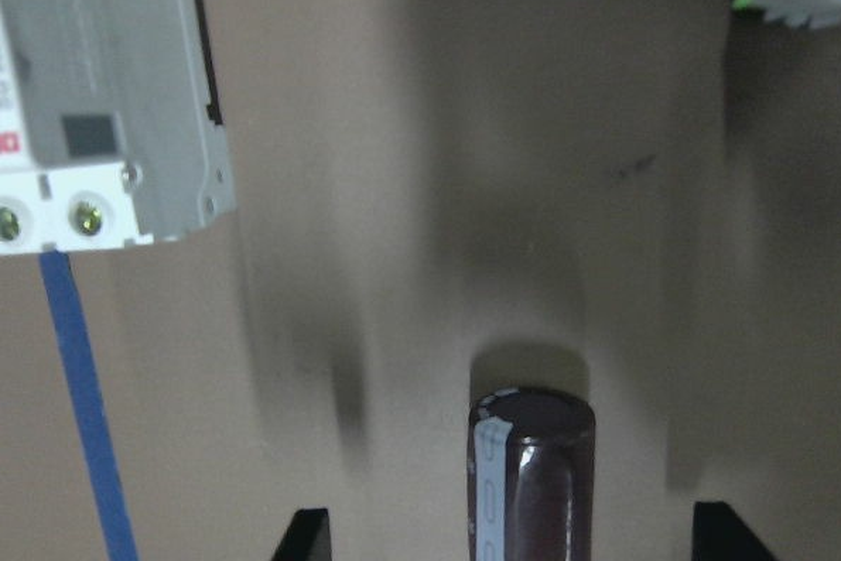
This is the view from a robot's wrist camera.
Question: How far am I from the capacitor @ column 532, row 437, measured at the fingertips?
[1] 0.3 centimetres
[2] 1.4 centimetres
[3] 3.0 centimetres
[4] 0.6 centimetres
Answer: [3] 3.0 centimetres

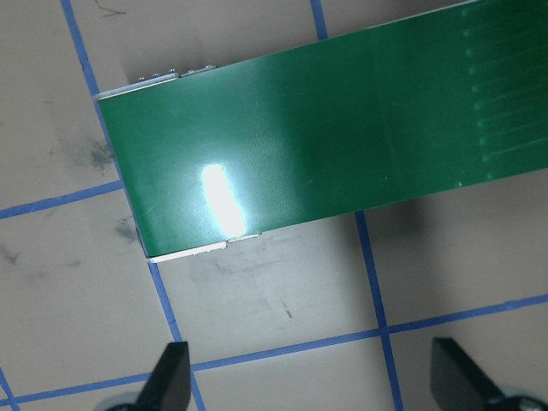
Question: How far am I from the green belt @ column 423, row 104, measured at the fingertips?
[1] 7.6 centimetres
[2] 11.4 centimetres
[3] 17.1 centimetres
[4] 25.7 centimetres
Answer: [4] 25.7 centimetres

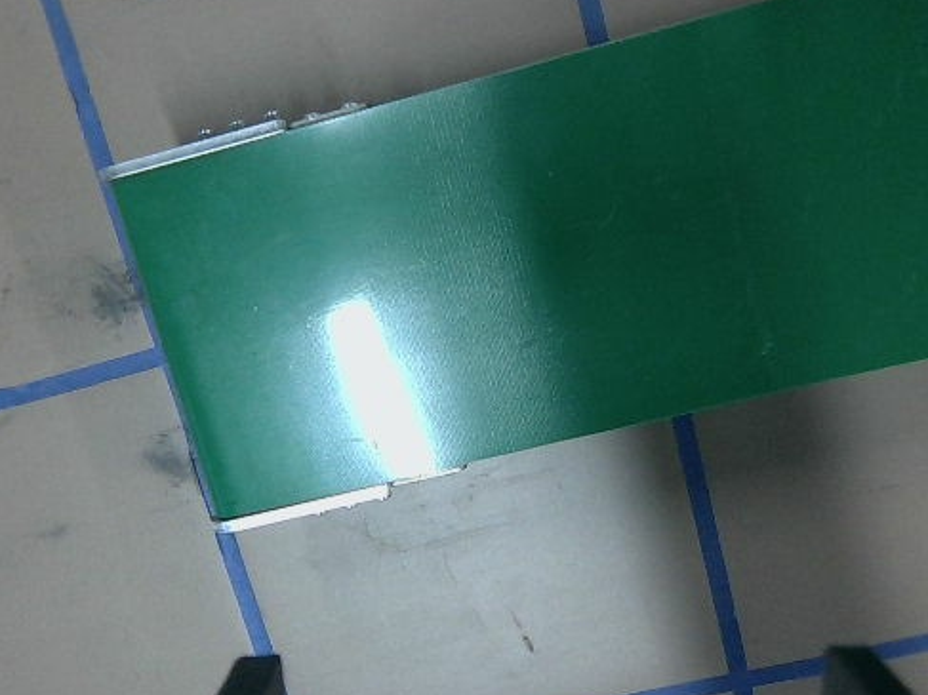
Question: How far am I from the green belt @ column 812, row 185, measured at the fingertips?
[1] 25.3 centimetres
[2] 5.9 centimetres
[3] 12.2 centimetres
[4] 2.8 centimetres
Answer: [1] 25.3 centimetres

